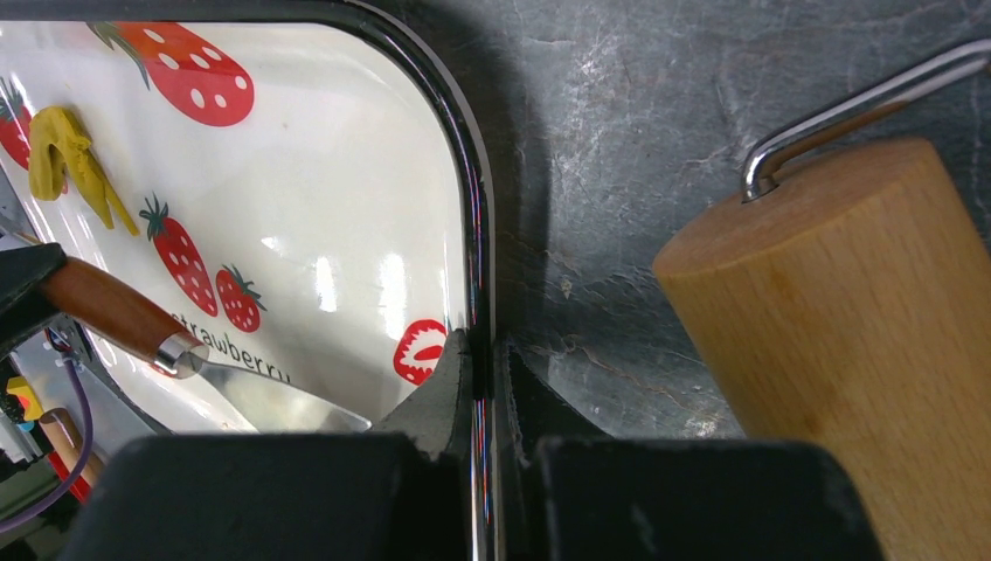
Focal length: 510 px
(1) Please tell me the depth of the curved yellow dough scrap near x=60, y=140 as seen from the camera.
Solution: Around 24.6 cm
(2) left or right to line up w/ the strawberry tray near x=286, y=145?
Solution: Left
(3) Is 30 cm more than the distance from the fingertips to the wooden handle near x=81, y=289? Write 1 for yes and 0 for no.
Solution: 1
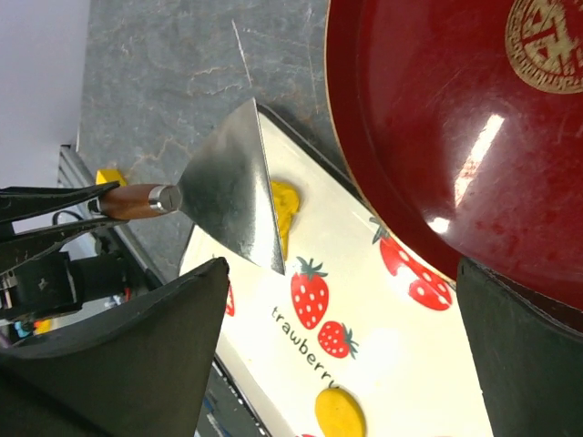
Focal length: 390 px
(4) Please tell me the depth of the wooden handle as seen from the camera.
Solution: Around 27.1 cm
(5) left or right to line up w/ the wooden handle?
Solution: Left
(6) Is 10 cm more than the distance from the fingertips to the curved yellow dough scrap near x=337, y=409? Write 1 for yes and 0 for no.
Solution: 0
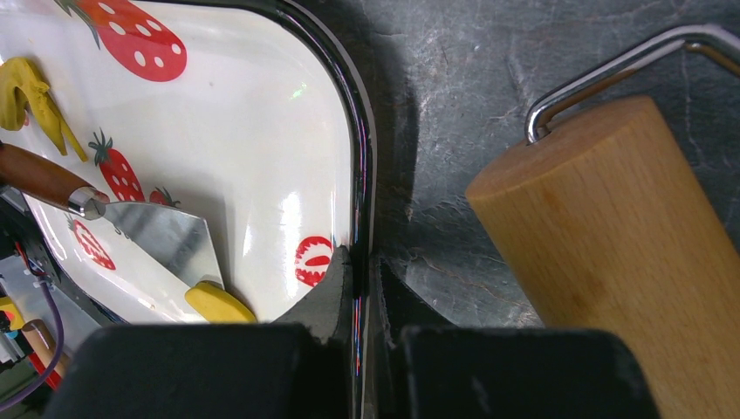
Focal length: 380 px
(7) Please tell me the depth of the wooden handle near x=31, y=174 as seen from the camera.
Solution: Around 23.8 cm
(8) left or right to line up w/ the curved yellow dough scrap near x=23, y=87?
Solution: Left
